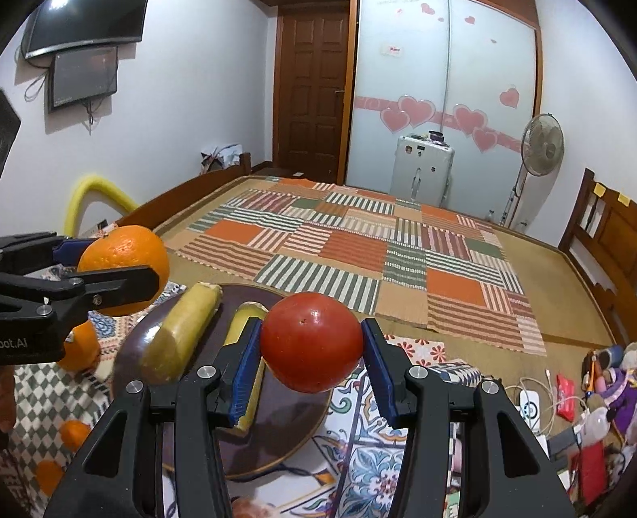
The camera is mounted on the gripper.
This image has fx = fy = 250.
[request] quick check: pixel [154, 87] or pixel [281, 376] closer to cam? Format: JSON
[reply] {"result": "pixel [281, 376]"}
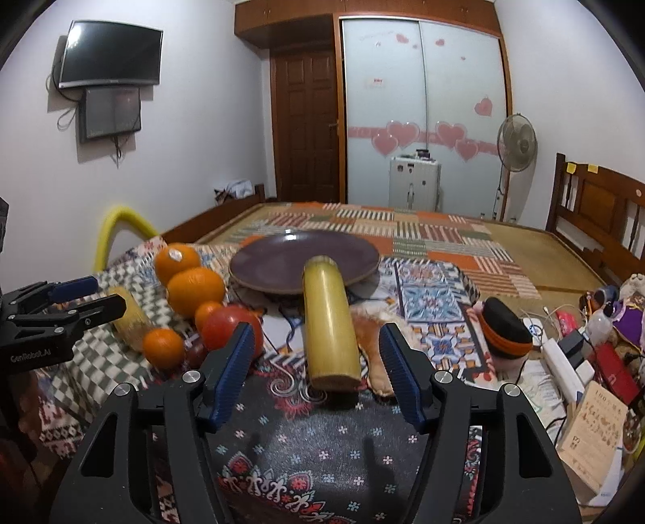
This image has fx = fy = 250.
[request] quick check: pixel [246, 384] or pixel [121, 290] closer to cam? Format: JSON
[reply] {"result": "pixel [246, 384]"}
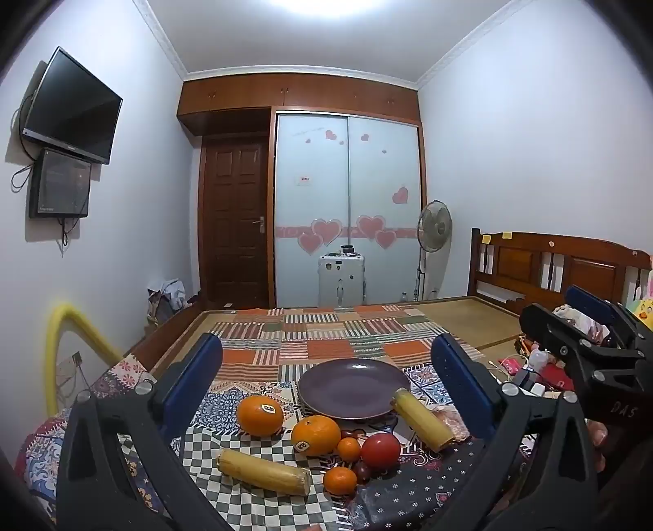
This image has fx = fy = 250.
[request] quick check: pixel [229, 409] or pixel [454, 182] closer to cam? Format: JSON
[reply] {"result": "pixel [229, 409]"}
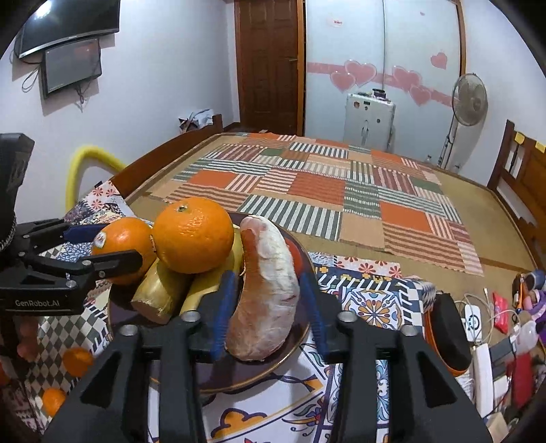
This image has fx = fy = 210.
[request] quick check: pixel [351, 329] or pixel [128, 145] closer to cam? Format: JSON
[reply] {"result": "pixel [351, 329]"}
